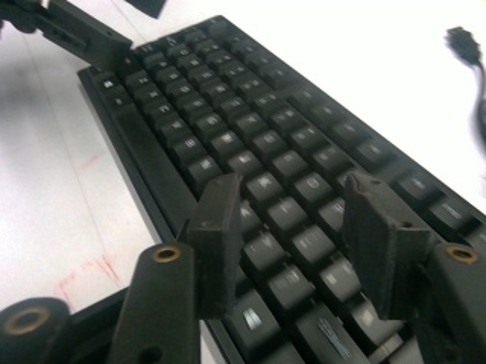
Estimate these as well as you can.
**The free USB plug located at (x=464, y=38) is how far from the keyboard located at (x=246, y=129) (mm)? Number only.**
205

**I need to know: is the free USB plug located at (x=464, y=38) nearer the camera than the spot at (x=149, y=243) is? (yes/no)**
No

**Depth order question: does the spot at (x=234, y=346) come after the keyboard located at (x=246, y=129) going away from the camera? (yes/no)**
No

**How far is the spot at (x=301, y=33) from me, looking through this camera (mm)? Number only.**
288

**How long would a straight line from the spot at (x=301, y=33) to the spot at (x=149, y=243) be (mm)? Number only.**
222

